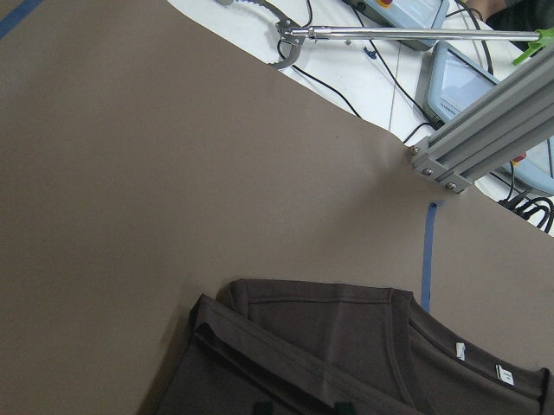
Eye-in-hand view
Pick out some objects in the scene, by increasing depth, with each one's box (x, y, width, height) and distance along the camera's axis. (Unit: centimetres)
- blue tape strip: [0, 0, 43, 39], 30.2 cm
- gray aluminum profile: [412, 47, 142, 146], 34.5 cm
- blue tape strip: [421, 202, 19, 110], 38.6 cm
- metal rod: [281, 26, 259, 16], 58.9 cm

